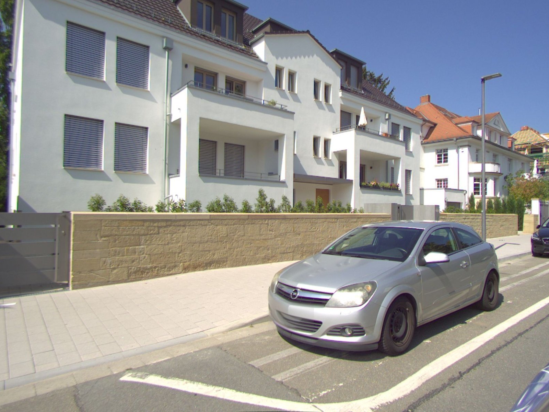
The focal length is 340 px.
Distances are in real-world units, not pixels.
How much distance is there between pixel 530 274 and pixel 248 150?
11555 millimetres

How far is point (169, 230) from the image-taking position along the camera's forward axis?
7144 mm

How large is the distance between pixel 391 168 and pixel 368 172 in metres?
1.94

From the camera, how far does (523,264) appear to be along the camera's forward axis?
1008 centimetres

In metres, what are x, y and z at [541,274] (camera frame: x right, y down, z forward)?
(6.58, 1.62, 8.30)

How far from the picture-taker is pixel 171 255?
7.16m

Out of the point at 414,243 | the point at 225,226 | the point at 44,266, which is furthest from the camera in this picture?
the point at 225,226

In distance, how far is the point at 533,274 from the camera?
835 cm

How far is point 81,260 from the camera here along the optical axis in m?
6.11

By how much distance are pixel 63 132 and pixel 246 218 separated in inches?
284

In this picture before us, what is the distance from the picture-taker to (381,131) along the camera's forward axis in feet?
72.0

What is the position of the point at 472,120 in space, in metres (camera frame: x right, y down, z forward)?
(20.69, -8.56, 35.21)

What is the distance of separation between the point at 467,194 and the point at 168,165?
2999cm

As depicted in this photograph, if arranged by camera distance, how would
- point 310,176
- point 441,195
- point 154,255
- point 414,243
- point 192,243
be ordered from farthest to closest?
point 441,195
point 310,176
point 192,243
point 154,255
point 414,243

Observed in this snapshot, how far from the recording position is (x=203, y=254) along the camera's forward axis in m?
7.60

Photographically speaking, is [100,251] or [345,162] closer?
[100,251]

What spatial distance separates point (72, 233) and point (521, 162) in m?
50.1

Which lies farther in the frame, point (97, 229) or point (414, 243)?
point (97, 229)

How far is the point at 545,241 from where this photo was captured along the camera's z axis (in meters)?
11.6

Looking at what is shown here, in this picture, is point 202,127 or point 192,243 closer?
point 192,243

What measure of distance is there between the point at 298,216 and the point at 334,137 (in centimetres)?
1064

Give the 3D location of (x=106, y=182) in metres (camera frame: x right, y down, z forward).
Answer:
(-5.78, -0.78, 11.83)

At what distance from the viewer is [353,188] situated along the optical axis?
17910 mm
